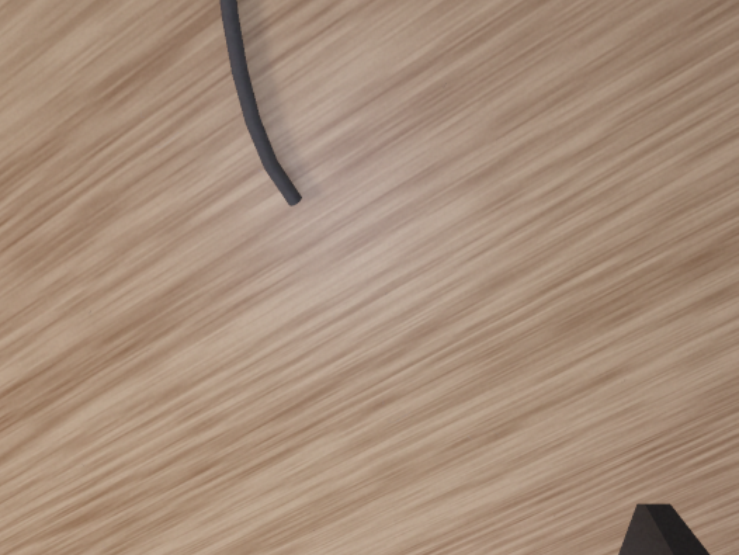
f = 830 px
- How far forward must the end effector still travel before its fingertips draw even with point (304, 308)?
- around 25.1 cm
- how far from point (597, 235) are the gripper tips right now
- around 30.9 cm
